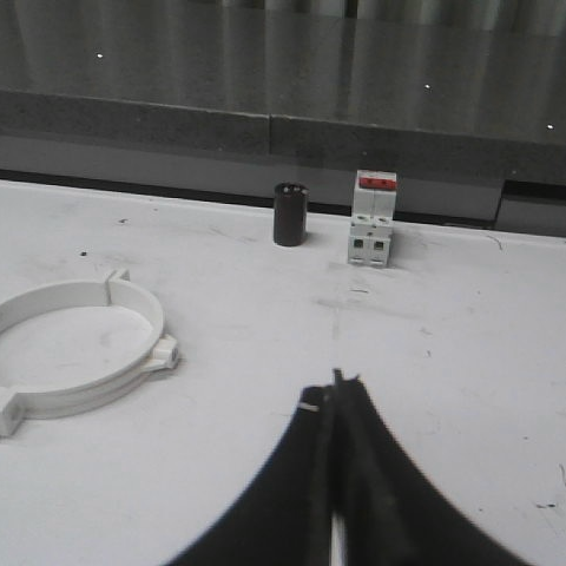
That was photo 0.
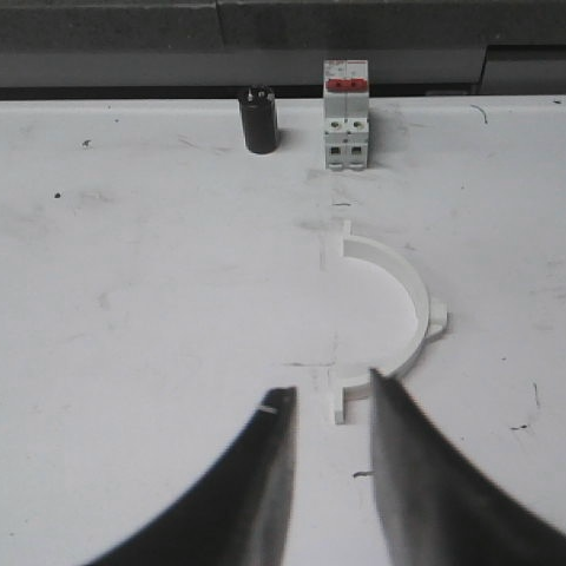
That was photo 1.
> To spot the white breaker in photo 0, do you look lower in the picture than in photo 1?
yes
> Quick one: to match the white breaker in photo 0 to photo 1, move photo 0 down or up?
up
